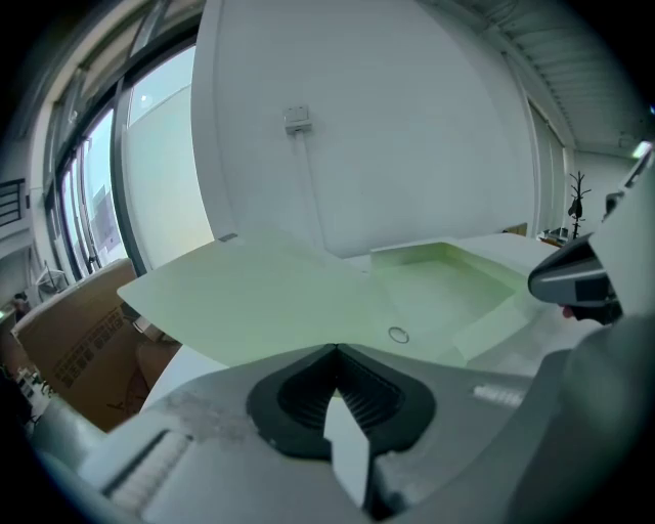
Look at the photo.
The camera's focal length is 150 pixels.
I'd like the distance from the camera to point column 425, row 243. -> 357mm
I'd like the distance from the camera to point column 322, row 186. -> 483mm
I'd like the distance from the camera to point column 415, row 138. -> 452mm
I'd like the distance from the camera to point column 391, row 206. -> 531mm
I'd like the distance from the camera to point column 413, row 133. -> 444mm
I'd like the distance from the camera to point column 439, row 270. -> 324mm
